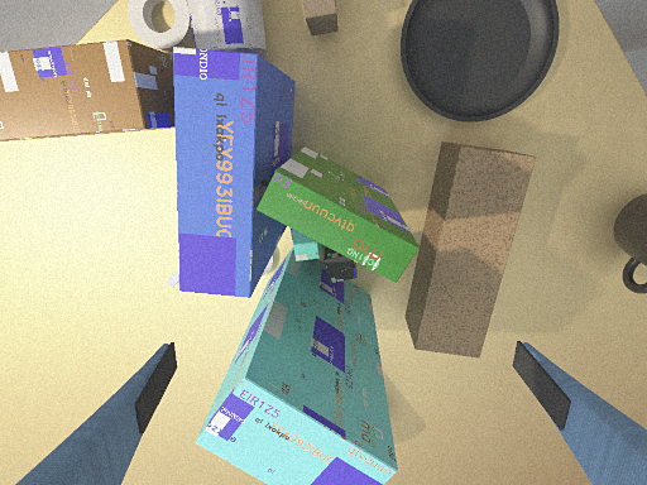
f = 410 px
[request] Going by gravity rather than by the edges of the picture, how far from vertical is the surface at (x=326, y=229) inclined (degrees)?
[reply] 90
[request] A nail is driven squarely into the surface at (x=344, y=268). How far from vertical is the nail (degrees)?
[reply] 0
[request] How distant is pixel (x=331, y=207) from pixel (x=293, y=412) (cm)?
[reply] 12.3
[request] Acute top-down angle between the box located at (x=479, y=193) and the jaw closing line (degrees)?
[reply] 83
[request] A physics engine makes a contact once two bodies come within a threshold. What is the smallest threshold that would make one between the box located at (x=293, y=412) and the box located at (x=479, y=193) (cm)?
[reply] 4.6
